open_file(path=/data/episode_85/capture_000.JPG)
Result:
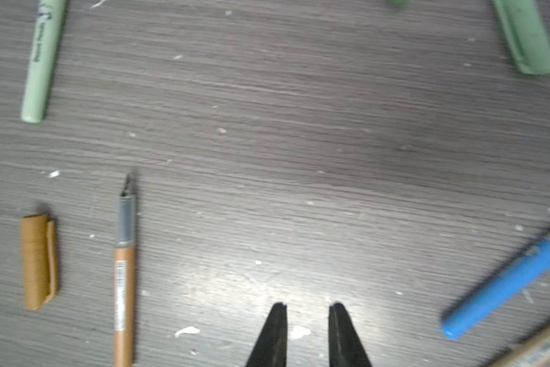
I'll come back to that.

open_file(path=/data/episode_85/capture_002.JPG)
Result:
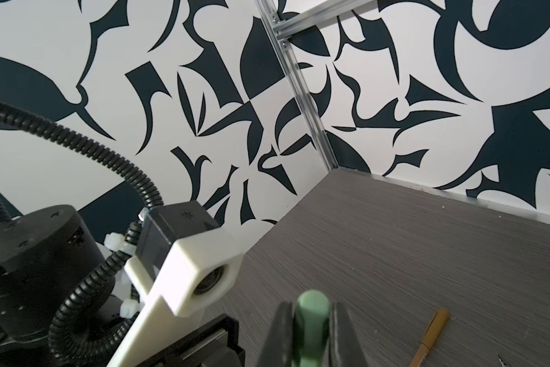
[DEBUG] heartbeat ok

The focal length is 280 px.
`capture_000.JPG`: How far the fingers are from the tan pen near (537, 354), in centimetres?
16.2 centimetres.
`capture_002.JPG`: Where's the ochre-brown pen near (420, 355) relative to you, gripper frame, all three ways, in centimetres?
Right: 14.9 centimetres, down: 30.2 centimetres, forward: 16.0 centimetres.
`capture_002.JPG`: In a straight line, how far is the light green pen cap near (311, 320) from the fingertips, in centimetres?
1.2 centimetres.
